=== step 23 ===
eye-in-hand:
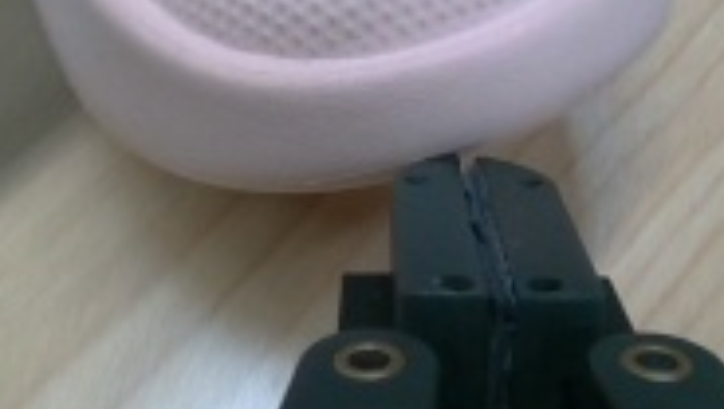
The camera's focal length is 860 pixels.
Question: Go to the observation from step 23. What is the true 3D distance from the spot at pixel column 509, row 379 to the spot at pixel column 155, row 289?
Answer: It's about 7.3 centimeters.

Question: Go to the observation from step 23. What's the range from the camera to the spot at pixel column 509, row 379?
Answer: Maybe 7.8 centimeters.

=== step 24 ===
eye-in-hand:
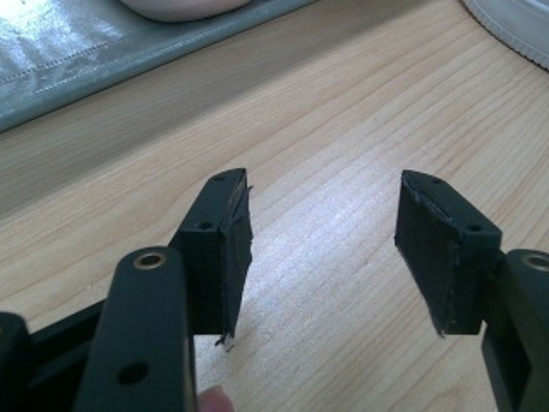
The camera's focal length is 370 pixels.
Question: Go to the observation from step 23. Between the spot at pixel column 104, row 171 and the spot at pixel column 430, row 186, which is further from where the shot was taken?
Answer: The spot at pixel column 104, row 171 is further.

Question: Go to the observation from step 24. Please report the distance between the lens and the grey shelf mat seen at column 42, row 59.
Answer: 19.8 centimeters.

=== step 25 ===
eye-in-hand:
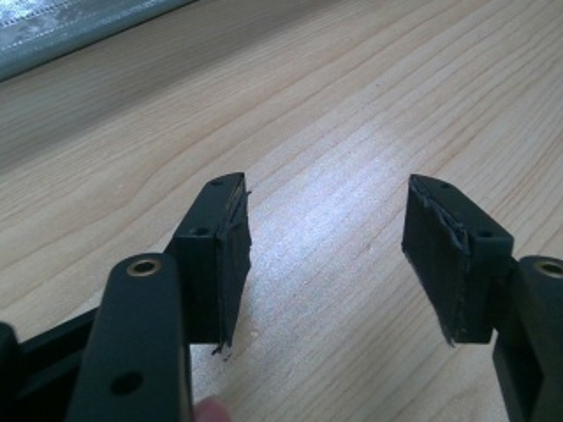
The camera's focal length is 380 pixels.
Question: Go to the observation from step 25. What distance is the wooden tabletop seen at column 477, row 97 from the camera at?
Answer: Approximately 17.8 centimeters.

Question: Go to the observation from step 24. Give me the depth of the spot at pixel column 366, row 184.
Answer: It's about 17.2 centimeters away.

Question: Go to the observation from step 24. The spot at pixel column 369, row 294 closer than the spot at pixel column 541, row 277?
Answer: No

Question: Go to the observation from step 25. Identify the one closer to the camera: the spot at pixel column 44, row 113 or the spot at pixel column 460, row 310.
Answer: The spot at pixel column 460, row 310 is the nearer one.

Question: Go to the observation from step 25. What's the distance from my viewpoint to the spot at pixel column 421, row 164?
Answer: About 15.6 centimeters from the camera.

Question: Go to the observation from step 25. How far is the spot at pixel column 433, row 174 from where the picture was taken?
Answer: The camera is 15.3 centimeters from the spot at pixel column 433, row 174.

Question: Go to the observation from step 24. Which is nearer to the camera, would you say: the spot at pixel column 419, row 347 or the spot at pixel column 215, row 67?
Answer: It looks like the spot at pixel column 419, row 347 is nearer.

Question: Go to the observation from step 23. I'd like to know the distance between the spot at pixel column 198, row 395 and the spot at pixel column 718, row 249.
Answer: I'd say 8.7 centimeters.

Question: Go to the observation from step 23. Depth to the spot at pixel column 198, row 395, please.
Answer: Close to 12.6 centimeters.

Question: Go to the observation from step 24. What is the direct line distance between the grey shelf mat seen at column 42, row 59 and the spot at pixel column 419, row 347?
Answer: About 22.4 centimeters apart.

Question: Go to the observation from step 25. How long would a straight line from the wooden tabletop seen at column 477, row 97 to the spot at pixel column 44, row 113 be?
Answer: Close to 19.0 centimeters.

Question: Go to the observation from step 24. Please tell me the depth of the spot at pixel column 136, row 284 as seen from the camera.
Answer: Approximately 6.8 centimeters.

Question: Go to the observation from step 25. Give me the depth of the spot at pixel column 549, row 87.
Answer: About 18.5 centimeters.

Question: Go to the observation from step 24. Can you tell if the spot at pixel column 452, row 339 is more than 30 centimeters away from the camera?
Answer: No

